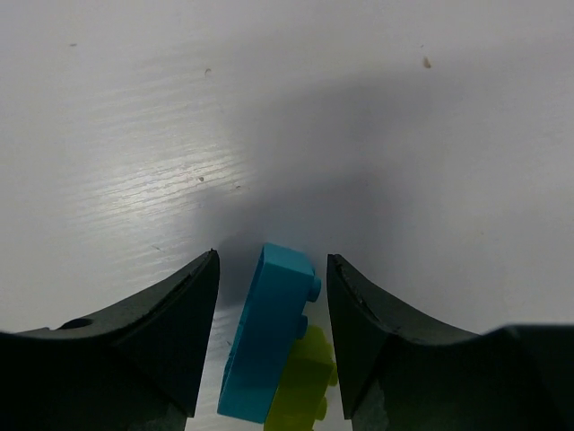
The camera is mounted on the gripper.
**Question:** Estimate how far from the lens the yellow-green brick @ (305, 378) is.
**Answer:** 13.3 cm

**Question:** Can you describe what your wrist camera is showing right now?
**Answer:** Two toy building bricks, one blue and one yellow-green, lie side by side on a pale, smooth surface. The dark fingers of my gripper are at the bottom of the view, on either side of the bricks. A few small specks are scattered across the surface, and a soft shadow falls over it.

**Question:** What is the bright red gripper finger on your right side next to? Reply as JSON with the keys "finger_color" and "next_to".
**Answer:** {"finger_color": "black, not bright red", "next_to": "toy building bricks"}

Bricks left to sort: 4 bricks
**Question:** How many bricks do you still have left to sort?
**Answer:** I still have 4 bricks left to sort.

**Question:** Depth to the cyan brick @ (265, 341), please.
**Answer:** 12.8 cm

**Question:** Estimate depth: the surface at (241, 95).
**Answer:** 14.4 cm

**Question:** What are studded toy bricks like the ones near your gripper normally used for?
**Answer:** They are normally snapped together to build toy models and structures.

